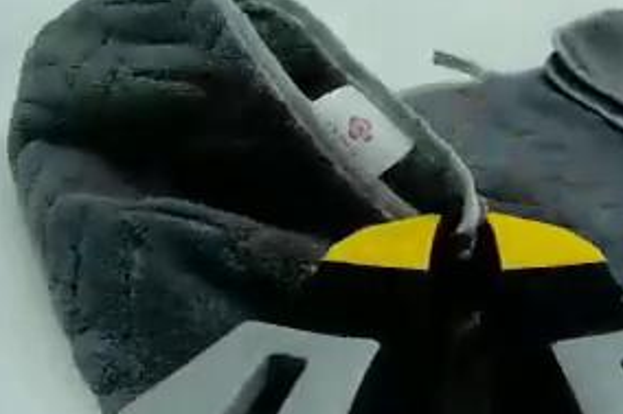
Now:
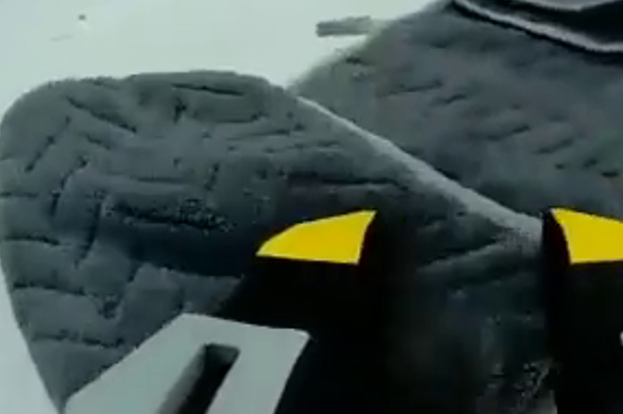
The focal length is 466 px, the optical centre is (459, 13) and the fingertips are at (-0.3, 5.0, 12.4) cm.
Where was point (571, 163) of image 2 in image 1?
[620, 220]
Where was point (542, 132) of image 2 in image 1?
[601, 194]
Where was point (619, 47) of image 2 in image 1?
out of view
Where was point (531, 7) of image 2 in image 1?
[609, 99]
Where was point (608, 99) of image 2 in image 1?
out of view
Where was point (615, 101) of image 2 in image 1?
out of view
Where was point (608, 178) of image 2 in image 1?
out of view
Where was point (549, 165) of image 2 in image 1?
[603, 218]
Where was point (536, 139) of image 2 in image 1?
[595, 197]
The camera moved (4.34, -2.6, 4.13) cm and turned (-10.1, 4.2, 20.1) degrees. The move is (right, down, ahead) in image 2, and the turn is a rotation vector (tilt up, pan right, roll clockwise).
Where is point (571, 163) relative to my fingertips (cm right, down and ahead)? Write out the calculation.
In image 1: (620, 220)
Lens distortion: too large to triangulate
Depth ≈ 16.0 cm
Right of the camera ≈ 4.1 cm
Down from the camera ≈ 5.5 cm
Offset = (right, down, depth) - fingertips = (4.1, 5.5, 16.0) - (-0.3, 5.0, 12.4) = (4.4, 0.5, 3.6) cm
Would the fingertips close on that exact spot? no
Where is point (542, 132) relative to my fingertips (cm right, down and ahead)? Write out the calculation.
In image 1: (601, 194)
Lens distortion: too large to triangulate
Depth ≈ 17.8 cm
Right of the camera ≈ 3.3 cm
Down from the camera ≈ 4.7 cm
Offset = (right, down, depth) - fingertips = (3.3, 4.7, 17.8) - (-0.3, 5.0, 12.4) = (3.6, -0.3, 5.4) cm
Would the fingertips close on that exact spot? no
